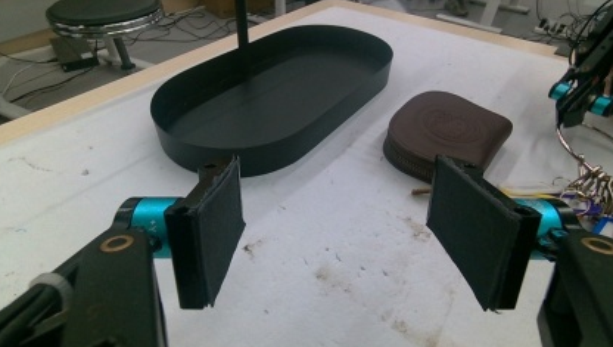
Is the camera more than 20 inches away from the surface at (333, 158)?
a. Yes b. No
b
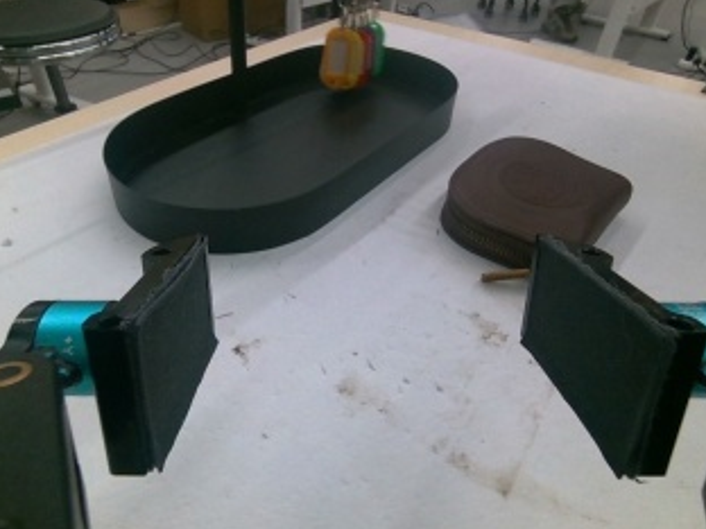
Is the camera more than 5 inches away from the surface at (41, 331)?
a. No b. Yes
a
